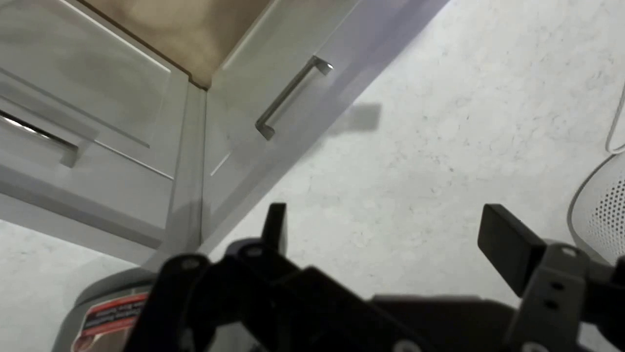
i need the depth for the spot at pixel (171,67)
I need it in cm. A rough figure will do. roughly 110 centimetres
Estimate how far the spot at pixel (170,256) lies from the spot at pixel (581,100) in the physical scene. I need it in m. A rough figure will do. roughly 0.56 metres
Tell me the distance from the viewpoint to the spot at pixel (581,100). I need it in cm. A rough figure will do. roughly 44 centimetres
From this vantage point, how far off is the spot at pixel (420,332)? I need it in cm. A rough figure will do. roughly 8 centimetres
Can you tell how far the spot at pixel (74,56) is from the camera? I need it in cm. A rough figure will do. roughly 75 centimetres
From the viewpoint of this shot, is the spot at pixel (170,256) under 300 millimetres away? no
